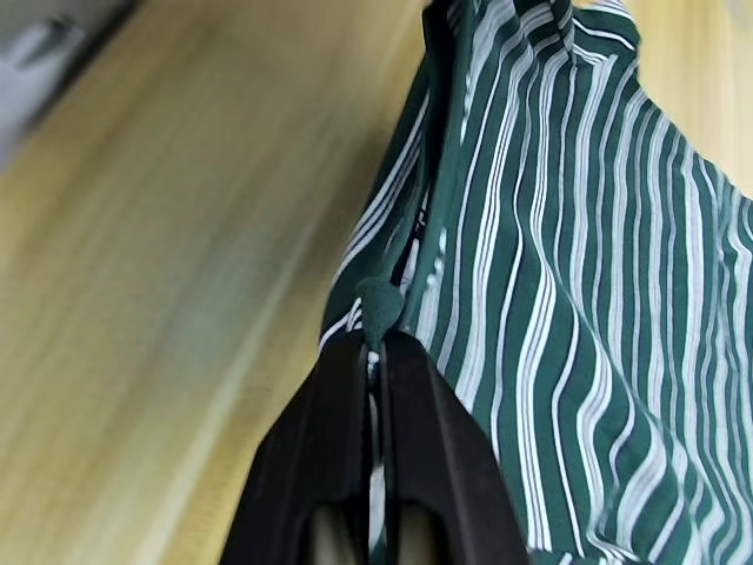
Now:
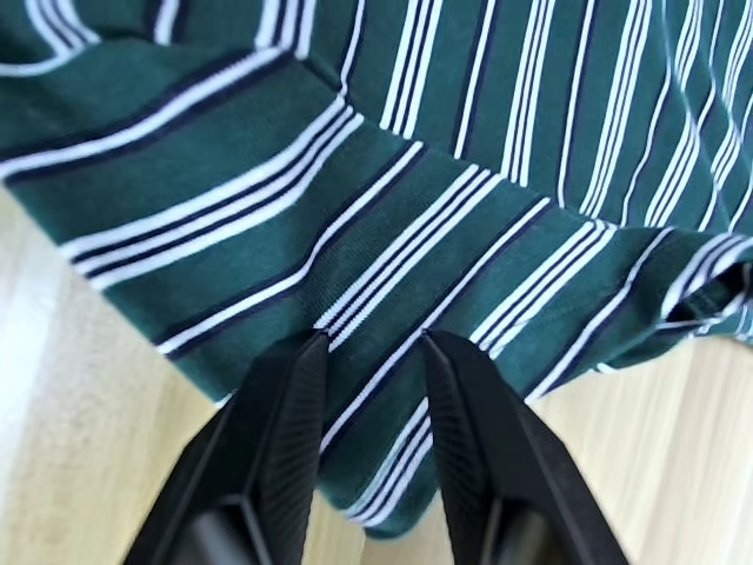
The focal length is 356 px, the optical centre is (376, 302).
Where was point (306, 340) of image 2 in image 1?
on the gripper
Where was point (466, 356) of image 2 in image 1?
on the gripper
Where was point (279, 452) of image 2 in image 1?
on the gripper
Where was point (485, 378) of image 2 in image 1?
on the gripper
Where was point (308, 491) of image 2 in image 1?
on the gripper
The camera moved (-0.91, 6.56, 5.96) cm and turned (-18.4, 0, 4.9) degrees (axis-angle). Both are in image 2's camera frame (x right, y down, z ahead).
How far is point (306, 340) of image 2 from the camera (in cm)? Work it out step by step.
In image 1: it moves with the camera, so can't triangulate
Depth ≈ 8.3 cm
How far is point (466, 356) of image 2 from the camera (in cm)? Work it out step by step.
In image 1: it moves with the camera, so can't triangulate
Depth ≈ 7.6 cm
